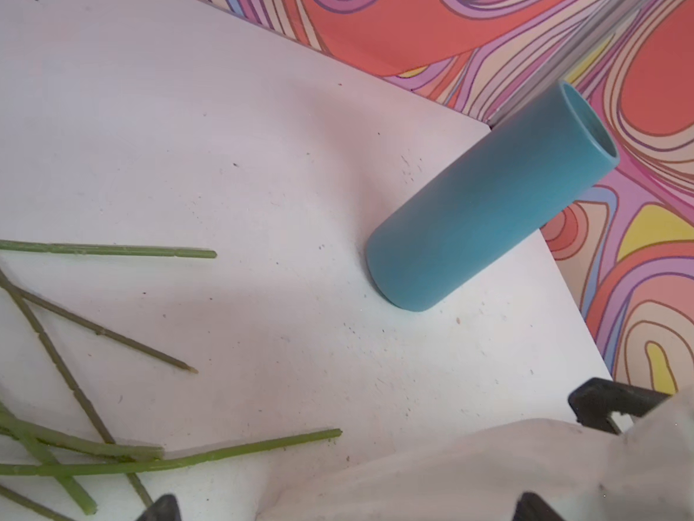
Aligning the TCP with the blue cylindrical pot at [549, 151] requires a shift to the right.
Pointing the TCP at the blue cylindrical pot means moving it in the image up.
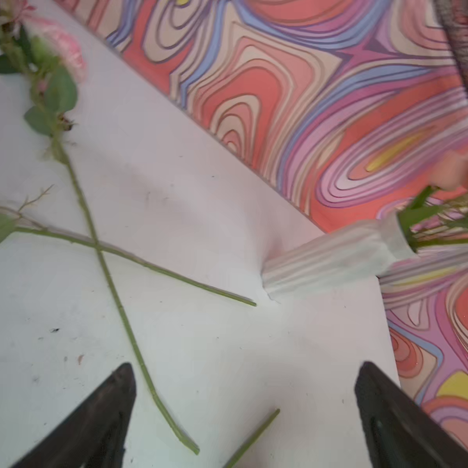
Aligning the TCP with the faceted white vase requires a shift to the right.
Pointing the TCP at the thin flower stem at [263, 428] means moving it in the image down.
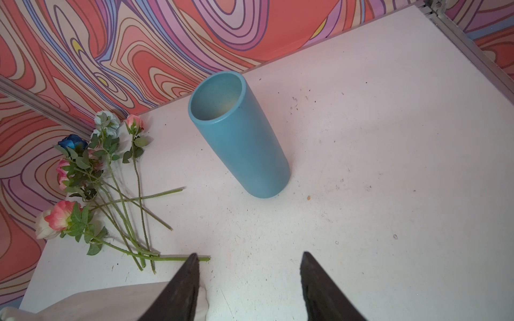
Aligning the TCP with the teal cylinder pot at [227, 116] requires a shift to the left.
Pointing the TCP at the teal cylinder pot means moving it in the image up.
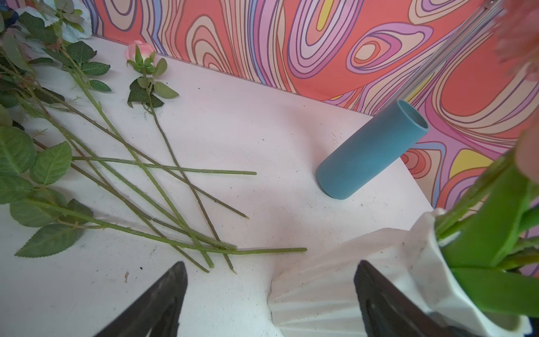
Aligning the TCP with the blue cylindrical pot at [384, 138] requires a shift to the right.
